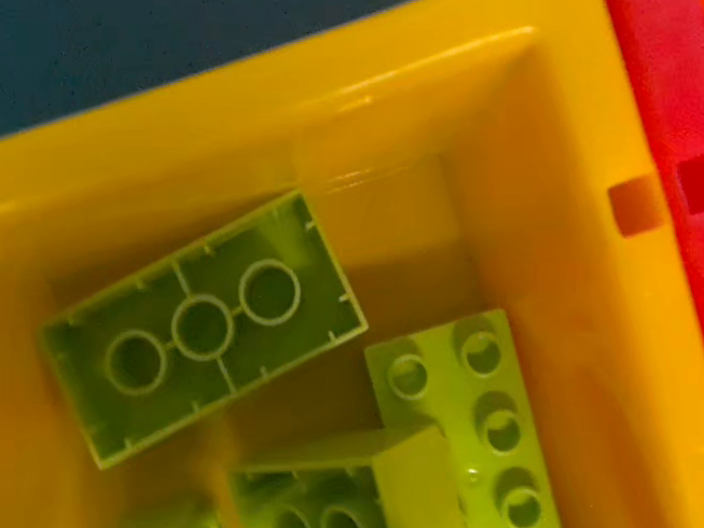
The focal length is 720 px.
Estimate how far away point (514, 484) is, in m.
0.16
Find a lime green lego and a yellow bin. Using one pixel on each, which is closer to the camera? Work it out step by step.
Lime green lego: at (221, 316), depth ≈ 15.3 cm
Yellow bin: at (444, 158), depth ≈ 17.5 cm
Compare the depths: 15.3 < 17.5
Closer: lime green lego
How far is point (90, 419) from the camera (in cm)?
15.4
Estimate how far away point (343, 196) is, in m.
0.18
